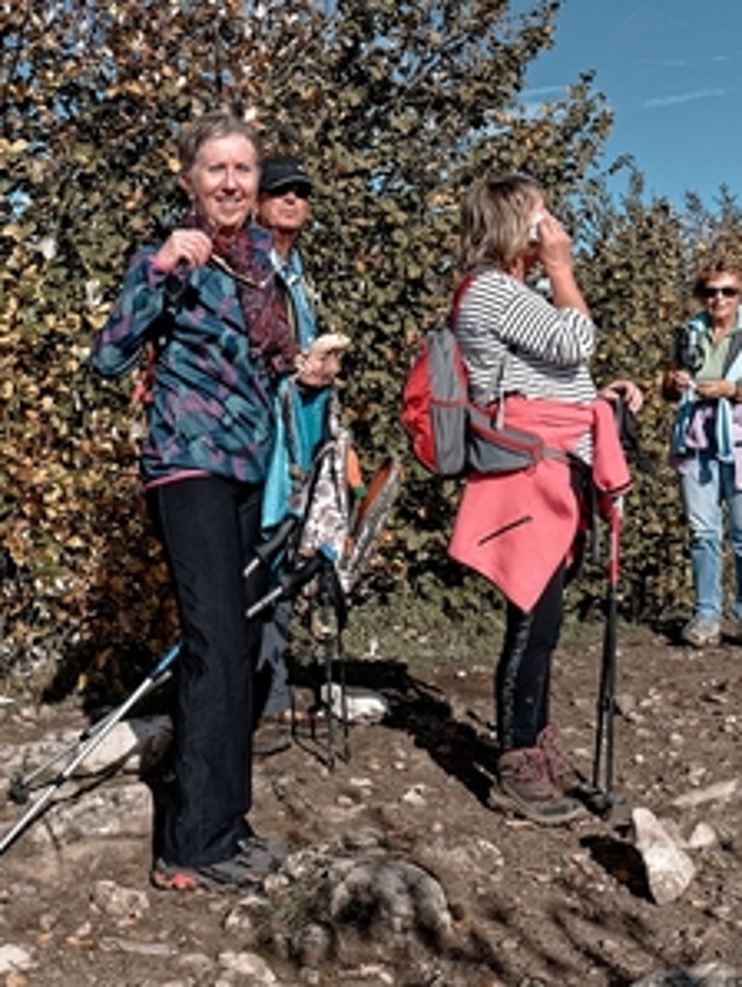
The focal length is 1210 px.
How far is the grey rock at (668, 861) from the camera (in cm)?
362.3
